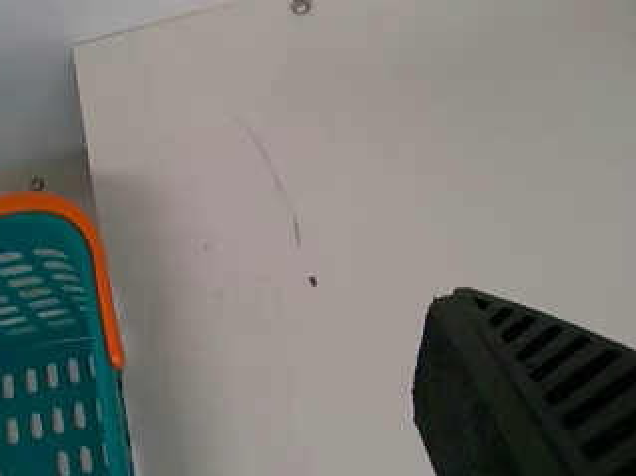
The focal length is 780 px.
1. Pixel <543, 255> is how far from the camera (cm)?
49 cm or so.
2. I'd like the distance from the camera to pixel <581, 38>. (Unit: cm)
About 54 cm from the camera.
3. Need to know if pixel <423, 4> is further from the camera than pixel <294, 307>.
yep
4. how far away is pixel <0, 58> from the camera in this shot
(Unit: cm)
Its depth is about 55 cm.
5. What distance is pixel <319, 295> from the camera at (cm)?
I'd say 48 cm.
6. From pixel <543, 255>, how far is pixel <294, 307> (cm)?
~15 cm
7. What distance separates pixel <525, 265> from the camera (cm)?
I'd estimate 48 cm.
